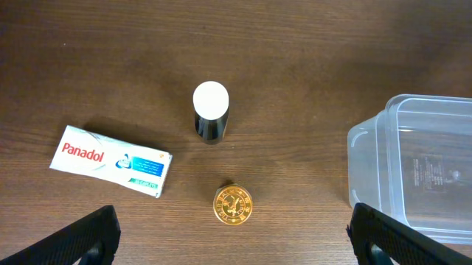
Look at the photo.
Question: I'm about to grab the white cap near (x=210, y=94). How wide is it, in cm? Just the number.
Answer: 2.9

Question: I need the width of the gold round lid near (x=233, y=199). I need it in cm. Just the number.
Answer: 4.0

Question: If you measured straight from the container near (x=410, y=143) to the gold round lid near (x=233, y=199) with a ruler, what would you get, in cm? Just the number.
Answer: 25.9

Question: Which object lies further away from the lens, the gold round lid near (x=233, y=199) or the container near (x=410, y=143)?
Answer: container

